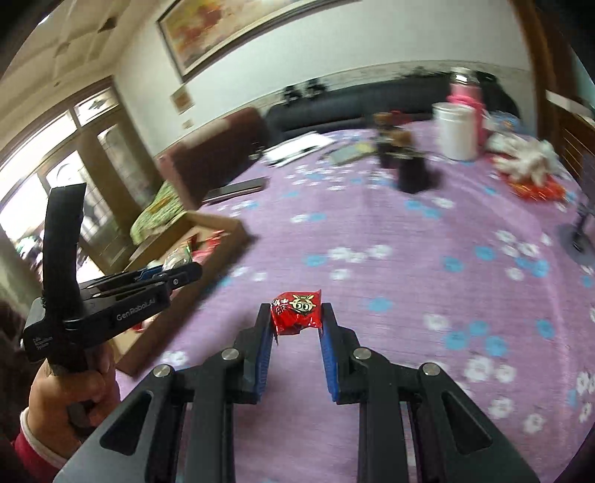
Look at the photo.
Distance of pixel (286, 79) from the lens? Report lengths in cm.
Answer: 146.9cm
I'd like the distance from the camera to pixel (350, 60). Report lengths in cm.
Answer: 117.3cm
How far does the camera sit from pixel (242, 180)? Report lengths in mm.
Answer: 609mm
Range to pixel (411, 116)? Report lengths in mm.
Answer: 1086mm
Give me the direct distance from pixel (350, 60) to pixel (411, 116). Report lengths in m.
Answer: 0.630m
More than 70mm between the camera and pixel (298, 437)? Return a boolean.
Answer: true
